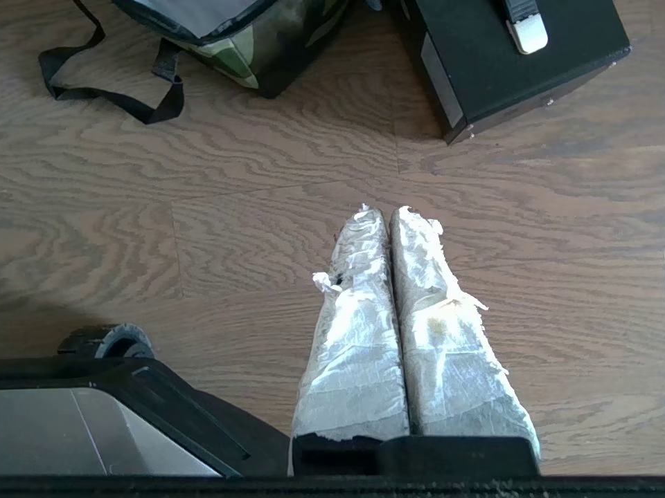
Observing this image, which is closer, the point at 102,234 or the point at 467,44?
the point at 467,44

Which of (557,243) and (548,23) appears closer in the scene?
(548,23)

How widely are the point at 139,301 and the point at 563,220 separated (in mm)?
574

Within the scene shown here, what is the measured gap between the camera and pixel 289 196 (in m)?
0.58

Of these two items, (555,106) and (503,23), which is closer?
(503,23)

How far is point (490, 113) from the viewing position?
41.8cm

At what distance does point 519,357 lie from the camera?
56.8 centimetres

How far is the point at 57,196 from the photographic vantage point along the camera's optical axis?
60.9cm

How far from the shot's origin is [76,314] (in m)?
0.62

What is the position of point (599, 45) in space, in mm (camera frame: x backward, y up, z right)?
(-405, 194, 255)

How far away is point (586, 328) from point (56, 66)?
2.566 feet

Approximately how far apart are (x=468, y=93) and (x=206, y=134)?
1.122 feet

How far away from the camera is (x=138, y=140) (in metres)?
0.59

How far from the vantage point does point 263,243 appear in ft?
1.93

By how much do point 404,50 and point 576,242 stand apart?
0.33m

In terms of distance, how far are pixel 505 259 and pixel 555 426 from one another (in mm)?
236

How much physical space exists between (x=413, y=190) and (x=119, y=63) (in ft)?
1.39

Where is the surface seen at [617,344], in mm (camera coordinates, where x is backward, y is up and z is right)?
(-556, -125, 374)

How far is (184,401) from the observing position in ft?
1.27

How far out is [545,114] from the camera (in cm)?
54.7

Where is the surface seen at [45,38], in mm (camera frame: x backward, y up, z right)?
(-595, 282, -384)
